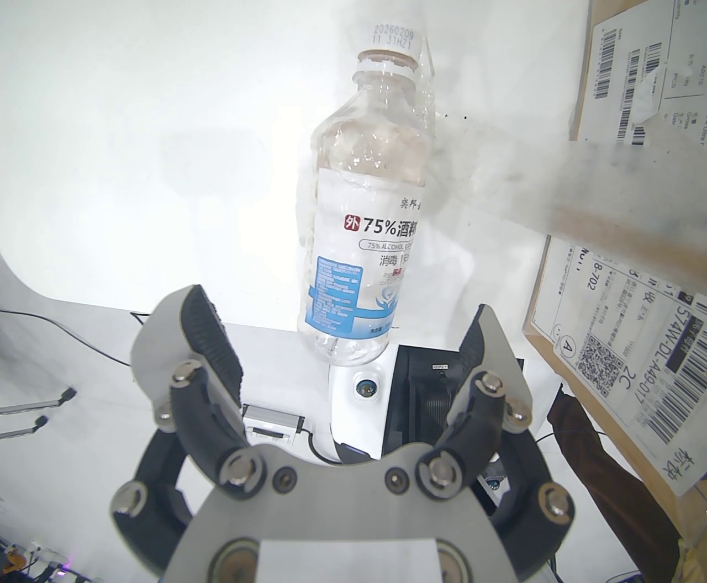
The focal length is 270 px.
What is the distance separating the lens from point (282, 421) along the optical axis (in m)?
1.152

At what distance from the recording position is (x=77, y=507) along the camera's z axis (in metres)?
1.574

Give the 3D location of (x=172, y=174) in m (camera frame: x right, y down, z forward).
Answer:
(-0.121, -0.085, 0.183)

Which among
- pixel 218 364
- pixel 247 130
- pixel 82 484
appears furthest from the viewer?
pixel 82 484

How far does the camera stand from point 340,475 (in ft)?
0.203

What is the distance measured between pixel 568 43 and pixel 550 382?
759 millimetres

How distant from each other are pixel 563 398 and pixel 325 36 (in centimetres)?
120.6

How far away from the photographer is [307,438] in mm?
1200

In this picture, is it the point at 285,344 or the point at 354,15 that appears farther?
the point at 285,344

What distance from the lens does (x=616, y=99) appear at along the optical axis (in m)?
0.125

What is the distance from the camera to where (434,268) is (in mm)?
208

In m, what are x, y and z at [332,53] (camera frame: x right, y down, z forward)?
(-0.006, -0.138, 0.145)

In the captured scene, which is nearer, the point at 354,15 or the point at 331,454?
the point at 354,15

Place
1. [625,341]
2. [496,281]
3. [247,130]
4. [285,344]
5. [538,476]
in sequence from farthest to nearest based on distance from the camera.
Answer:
[285,344], [496,281], [247,130], [625,341], [538,476]

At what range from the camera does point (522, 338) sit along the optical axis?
23.2 centimetres

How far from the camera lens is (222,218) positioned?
0.196m

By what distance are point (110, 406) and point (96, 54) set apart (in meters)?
1.635

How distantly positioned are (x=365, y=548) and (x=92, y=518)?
9.027 ft

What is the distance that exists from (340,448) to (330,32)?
2.937 ft

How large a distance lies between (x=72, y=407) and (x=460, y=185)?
6.427 feet

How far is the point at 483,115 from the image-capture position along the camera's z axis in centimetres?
15.8

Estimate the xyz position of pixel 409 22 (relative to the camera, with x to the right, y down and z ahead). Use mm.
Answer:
(37, -150, 136)

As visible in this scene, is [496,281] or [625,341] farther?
[496,281]
